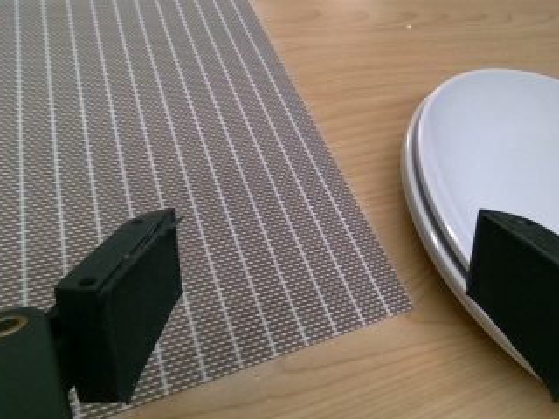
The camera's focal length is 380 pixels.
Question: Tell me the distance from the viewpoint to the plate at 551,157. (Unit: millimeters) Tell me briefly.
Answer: About 221 mm.

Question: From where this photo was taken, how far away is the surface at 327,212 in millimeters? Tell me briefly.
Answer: 178 mm or so.

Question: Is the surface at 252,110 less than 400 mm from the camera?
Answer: yes

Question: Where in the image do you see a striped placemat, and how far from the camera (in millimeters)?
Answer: 138,131, 182 mm

